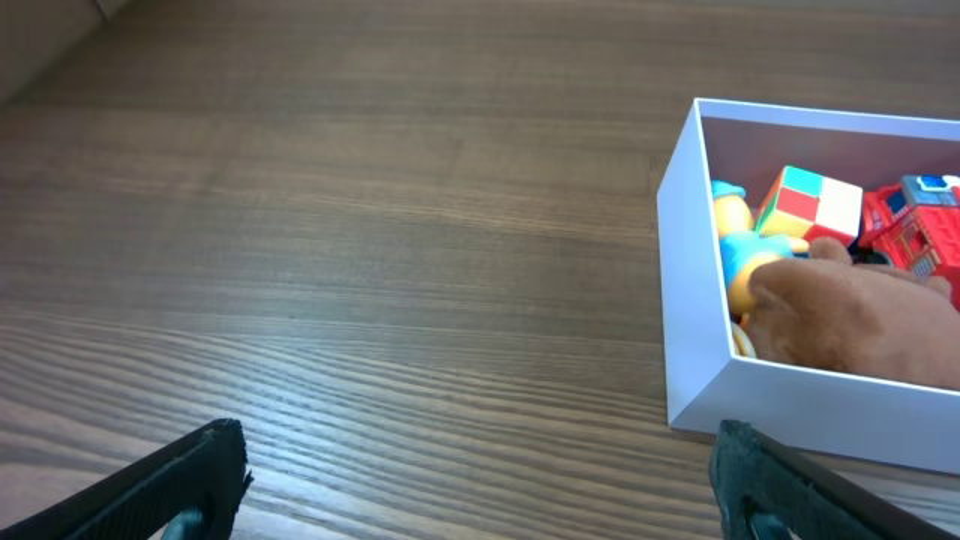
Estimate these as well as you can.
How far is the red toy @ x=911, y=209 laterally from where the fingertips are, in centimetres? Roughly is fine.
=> Right by 27 cm.
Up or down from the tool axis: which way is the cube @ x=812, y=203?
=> Down.
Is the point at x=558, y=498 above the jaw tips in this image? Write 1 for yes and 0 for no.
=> 0.
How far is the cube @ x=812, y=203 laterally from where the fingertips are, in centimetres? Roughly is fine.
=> Right by 22 cm.
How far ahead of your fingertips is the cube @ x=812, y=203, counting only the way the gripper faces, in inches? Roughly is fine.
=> 9 in.
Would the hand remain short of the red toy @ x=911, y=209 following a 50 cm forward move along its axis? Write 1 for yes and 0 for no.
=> 0
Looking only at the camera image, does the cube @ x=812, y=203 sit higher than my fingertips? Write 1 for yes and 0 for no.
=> 1.
